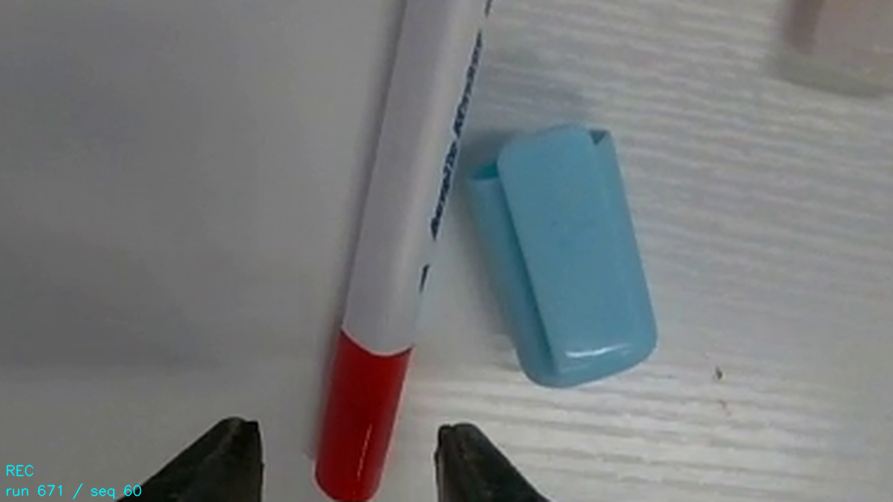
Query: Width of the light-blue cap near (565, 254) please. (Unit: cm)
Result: Approx. 2.4 cm
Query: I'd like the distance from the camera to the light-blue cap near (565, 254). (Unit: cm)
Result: Approx. 14.1 cm
